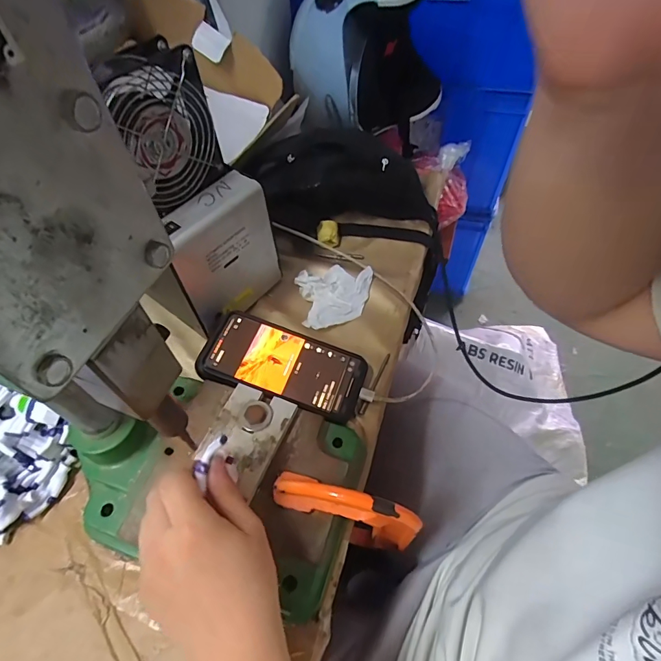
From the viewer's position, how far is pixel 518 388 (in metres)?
1.037

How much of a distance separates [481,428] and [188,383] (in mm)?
361

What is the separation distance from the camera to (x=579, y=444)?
1.078 metres

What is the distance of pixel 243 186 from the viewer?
0.414 m

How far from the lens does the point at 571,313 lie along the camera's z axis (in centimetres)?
28.5

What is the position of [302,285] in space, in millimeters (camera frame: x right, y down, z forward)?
(-34, -55, 507)

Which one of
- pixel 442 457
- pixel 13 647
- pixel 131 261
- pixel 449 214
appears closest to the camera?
pixel 131 261

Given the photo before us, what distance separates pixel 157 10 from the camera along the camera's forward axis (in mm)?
600

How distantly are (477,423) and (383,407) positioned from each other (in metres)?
0.178

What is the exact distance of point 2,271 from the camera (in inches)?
4.38

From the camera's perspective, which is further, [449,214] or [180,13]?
[449,214]

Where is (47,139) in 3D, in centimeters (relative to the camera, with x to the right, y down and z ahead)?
(-7.6, -5.1, 11.2)

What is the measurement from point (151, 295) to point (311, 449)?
0.296 m

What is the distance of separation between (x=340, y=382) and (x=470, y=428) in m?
0.210

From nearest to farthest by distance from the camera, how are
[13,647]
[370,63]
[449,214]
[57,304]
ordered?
[57,304], [13,647], [370,63], [449,214]

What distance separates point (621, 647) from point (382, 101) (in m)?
0.785

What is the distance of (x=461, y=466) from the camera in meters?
0.500

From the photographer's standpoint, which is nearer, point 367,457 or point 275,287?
point 367,457

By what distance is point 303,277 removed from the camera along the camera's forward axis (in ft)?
1.667

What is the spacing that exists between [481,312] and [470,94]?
74.6 centimetres

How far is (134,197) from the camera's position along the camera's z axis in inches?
5.71

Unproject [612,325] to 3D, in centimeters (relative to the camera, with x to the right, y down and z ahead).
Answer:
(19.1, -0.3, 28.1)

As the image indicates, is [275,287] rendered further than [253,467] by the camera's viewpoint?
Yes
